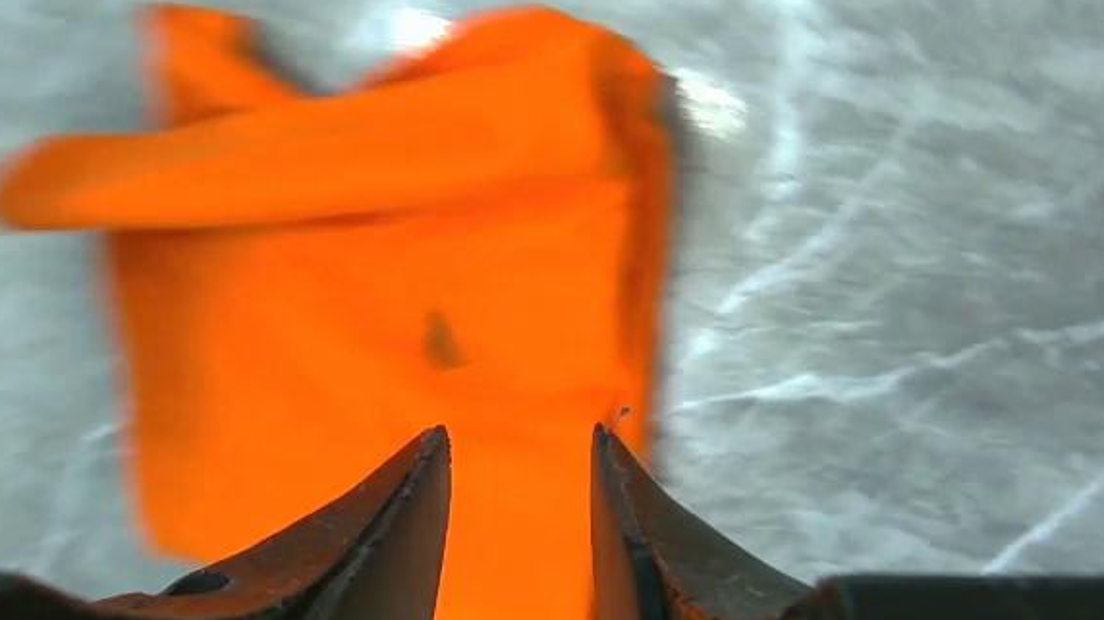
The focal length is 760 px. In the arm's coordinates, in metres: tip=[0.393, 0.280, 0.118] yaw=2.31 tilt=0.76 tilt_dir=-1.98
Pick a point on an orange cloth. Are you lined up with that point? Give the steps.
Orange cloth: at (402, 253)
Spot straight below the gripper: (638, 365)
Offset right in the image ≈ -0.071 m
Offset up in the image ≈ 0.032 m
Image right, in the arm's axes = (cos(yaw), sin(yaw)) = (cos(2.31), sin(2.31)) = (-0.674, 0.739)
Image up, in the arm's axes = (-sin(yaw), cos(yaw)) = (-0.739, -0.674)
Move = offset right × image right + offset up × image up = -0.071 × (-0.674, 0.739) + 0.032 × (-0.739, -0.674) = (0.024, -0.074) m
New position = tip + move = (0.393, 0.280) + (0.024, -0.074) = (0.417, 0.206) m
Distance to move = √(0.024² + (-0.074)²) = 0.078 m
Lined up (within 0.02 m)? 0.078 ≥ 0.02, so no
